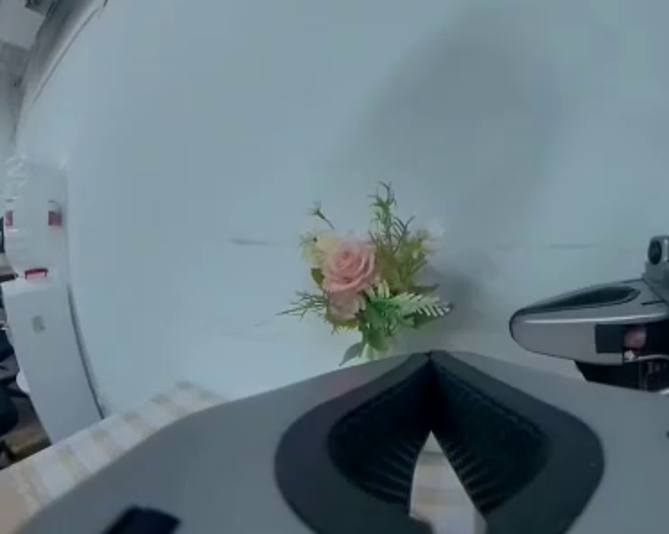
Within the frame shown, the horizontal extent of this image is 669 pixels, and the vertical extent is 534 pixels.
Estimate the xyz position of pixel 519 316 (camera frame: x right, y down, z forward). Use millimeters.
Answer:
(116, 36, 148)

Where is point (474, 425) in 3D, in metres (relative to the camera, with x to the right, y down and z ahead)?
(0.043, 0.056, 0.078)

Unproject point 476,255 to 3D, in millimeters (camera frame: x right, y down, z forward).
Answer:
(169, -11, 296)

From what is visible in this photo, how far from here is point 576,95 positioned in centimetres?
20.0

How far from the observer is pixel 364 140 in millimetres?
335

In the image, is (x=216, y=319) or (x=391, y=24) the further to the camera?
(x=216, y=319)

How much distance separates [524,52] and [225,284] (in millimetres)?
578

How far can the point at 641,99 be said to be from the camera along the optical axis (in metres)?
0.15

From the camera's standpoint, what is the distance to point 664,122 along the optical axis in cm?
14.4

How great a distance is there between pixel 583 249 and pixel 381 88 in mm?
342

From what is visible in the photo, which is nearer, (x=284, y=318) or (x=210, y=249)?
(x=284, y=318)

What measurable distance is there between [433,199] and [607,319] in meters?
0.24

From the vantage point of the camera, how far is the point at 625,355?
0.302ft

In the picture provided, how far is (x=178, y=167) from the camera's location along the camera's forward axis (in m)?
0.51

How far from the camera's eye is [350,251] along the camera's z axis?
0.716 feet

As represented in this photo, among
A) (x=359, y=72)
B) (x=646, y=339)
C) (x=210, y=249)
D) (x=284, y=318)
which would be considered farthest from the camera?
(x=210, y=249)

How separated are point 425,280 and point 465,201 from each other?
0.11 metres

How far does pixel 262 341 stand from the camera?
0.46 metres

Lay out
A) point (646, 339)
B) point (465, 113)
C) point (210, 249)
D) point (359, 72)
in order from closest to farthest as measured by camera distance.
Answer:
1. point (646, 339)
2. point (465, 113)
3. point (359, 72)
4. point (210, 249)

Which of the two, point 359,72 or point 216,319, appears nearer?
point 359,72

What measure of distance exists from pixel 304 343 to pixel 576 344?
1.199ft

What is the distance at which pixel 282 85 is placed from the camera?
1.249 ft

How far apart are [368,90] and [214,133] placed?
0.29 meters
